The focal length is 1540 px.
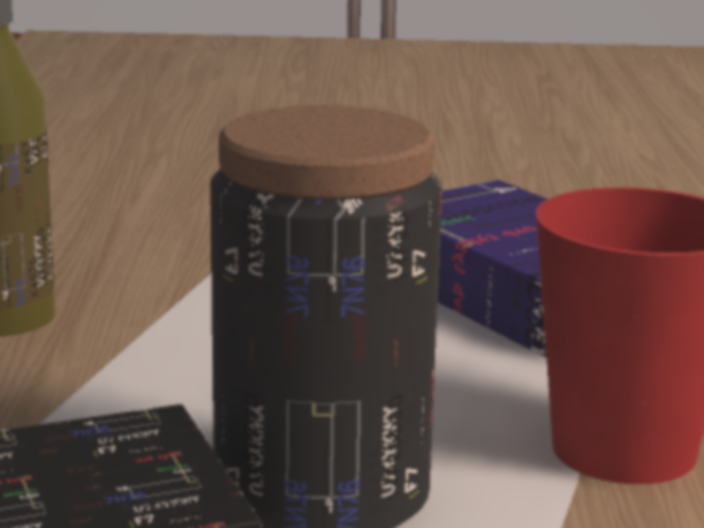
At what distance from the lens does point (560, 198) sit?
653mm

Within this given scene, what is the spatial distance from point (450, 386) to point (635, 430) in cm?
12.2

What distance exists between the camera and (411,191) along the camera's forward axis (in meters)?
0.551

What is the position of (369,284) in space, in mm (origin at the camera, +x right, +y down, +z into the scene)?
(6, 7, 545)

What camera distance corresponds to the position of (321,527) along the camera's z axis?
575 millimetres

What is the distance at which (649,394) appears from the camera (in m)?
0.615

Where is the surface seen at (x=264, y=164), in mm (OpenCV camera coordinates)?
(-30, -35, 537)

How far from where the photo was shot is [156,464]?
1.725 ft

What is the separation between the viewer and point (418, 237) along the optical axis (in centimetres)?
55.3

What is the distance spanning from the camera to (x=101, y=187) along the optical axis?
100.7 cm

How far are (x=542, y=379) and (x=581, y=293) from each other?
0.435 ft

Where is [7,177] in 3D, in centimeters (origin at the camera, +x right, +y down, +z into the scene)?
(-16.6, -4.2, 74.4)

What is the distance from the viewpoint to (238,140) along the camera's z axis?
552 mm

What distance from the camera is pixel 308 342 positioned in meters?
0.550

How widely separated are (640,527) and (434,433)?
110 millimetres
